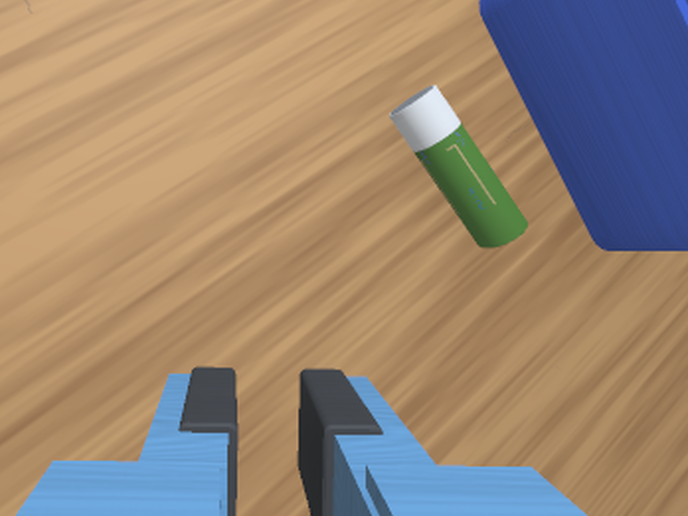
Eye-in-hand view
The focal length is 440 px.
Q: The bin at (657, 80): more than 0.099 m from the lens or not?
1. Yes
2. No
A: 1
